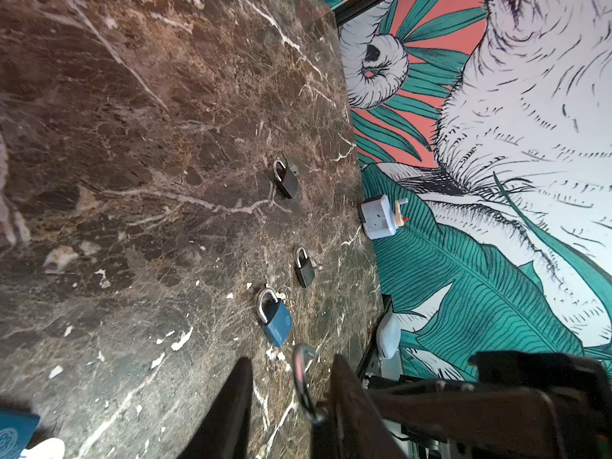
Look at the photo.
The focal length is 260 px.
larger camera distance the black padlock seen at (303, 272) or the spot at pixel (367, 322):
The spot at pixel (367, 322)
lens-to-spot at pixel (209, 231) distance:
9 inches
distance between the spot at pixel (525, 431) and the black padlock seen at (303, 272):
11 inches
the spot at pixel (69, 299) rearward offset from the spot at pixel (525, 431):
2 inches
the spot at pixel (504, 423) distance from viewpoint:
4 inches
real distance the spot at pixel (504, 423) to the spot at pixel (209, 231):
9 inches
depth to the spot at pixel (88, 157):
6 inches
